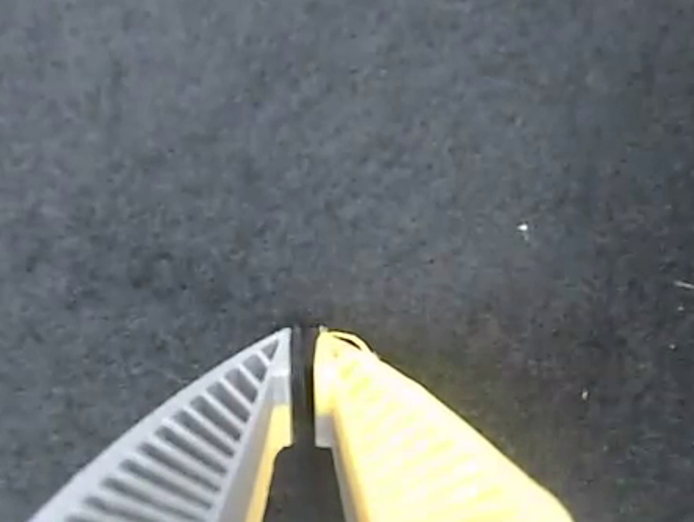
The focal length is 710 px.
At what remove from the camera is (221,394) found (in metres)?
0.11

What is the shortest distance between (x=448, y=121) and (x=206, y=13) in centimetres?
4.4

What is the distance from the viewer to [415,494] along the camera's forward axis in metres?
0.09

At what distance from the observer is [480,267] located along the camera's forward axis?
5.00 inches

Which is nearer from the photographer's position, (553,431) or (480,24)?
(480,24)

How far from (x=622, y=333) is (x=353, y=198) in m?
0.05

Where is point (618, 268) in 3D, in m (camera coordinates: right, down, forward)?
(0.047, 0.001, 0.125)

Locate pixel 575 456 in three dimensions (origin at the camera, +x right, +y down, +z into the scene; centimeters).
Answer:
(4.4, 3.7, 13.9)

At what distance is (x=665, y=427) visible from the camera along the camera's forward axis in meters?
0.14

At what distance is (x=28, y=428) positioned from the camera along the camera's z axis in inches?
5.63

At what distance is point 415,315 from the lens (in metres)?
0.13

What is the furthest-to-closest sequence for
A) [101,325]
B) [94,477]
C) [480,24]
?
[101,325] > [480,24] > [94,477]

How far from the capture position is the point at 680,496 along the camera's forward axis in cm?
14.1

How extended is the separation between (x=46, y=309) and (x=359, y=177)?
0.210ft

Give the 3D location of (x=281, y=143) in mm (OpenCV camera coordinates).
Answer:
(-11, -20, 123)

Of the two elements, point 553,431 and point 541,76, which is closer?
point 541,76

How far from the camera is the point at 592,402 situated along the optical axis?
0.13 metres

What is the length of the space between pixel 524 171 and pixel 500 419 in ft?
0.16

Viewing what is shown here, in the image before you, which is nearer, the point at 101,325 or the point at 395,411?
the point at 395,411

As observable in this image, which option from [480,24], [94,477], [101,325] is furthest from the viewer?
[101,325]

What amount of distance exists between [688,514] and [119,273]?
119 millimetres

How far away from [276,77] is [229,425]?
2.25 inches

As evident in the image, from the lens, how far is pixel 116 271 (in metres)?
0.13
